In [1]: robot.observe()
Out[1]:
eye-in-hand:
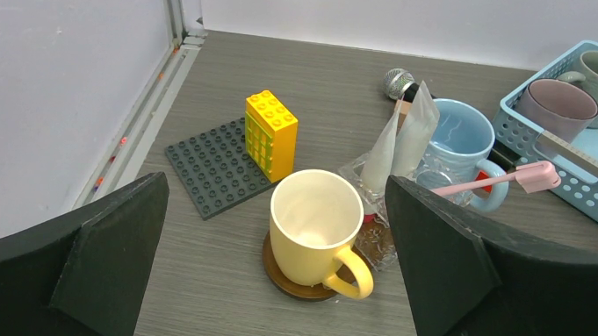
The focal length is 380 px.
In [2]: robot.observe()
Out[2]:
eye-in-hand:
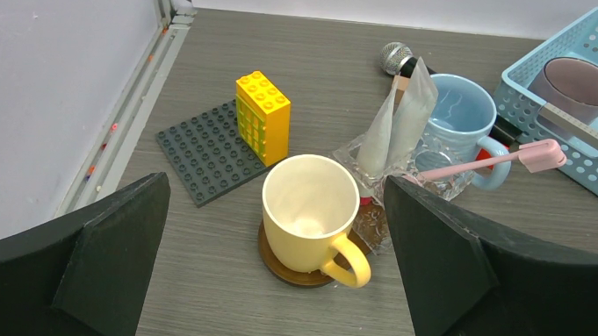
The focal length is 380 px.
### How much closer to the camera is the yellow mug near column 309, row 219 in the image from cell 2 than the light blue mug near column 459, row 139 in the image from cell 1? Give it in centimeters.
8.3 centimetres

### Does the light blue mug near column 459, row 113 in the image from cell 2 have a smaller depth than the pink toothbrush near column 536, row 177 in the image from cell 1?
No

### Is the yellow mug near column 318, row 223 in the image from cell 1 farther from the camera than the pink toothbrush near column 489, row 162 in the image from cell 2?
Yes

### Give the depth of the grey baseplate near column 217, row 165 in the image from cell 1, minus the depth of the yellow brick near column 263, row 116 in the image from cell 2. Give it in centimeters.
9.4 centimetres

